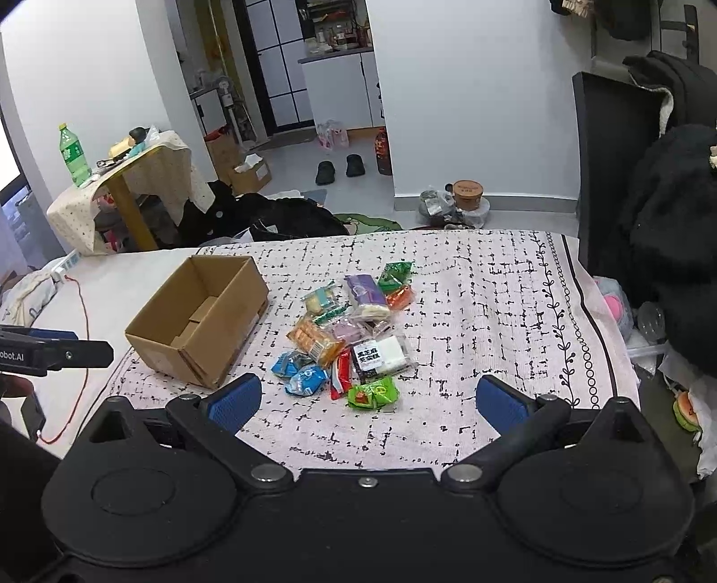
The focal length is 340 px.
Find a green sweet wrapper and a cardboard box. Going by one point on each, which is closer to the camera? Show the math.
Green sweet wrapper: at (372, 395), depth ≈ 37.6 cm
Cardboard box: at (250, 180), depth ≈ 198.5 cm
Comparison: 37.6 < 198.5
Closer to the camera: green sweet wrapper
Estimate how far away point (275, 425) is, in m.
0.36
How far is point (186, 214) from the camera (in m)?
1.38
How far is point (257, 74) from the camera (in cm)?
266.4
